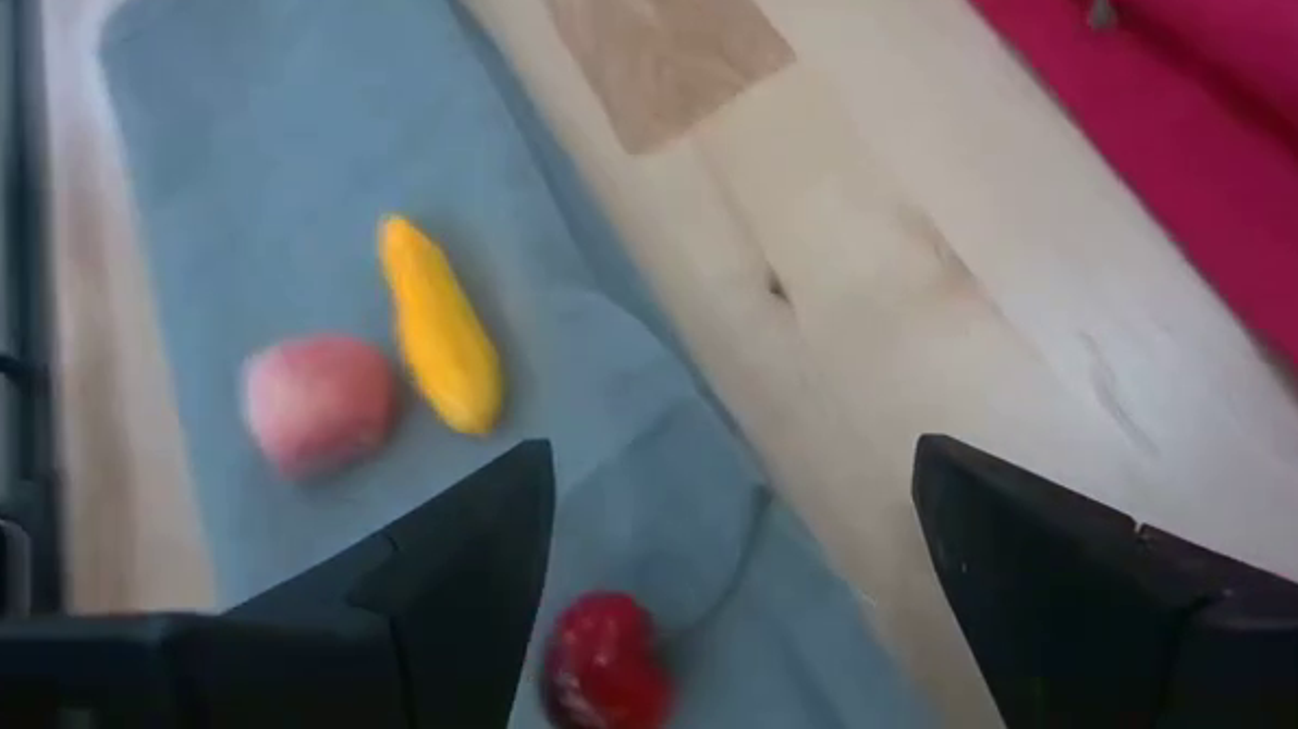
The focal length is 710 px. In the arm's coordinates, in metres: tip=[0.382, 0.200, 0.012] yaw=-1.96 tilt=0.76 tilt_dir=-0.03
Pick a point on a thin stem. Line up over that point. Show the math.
Thin stem: pixel (737, 571)
Spot straight below the gripper: (762, 479)
Offset right in the picture ~ -0.004 m
Offset up in the picture ~ -0.016 m
Picture right, in the arm's axes = (cos(yaw), sin(yaw)) = (cos(-1.96), sin(-1.96)) = (-0.379, -0.925)
Picture up, in the arm's axes = (-sin(yaw), cos(yaw)) = (0.925, -0.379)
Move = offset right * picture right + offset up * picture up = -0.004 * (-0.379, -0.925) + (-0.016) * (0.925, -0.379) = (-0.013, 0.010) m
New position = tip + move = (0.382, 0.200) + (-0.013, 0.010) = (0.369, 0.210) m
Distance to move = sqrt((-0.013)**2 + 0.010**2) = 0.016 m
Lined up before moving (within 0.02 m)? 0.016 < 0.02, so yes
